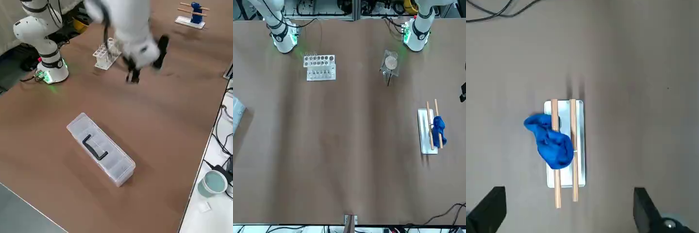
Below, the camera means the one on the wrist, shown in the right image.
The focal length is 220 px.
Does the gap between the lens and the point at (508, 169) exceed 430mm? yes
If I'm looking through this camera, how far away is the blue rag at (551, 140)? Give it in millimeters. 458
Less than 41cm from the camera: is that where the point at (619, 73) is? no
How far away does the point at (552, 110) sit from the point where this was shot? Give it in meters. 0.470
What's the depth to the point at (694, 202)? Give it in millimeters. 620
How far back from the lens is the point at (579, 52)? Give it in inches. 23.4
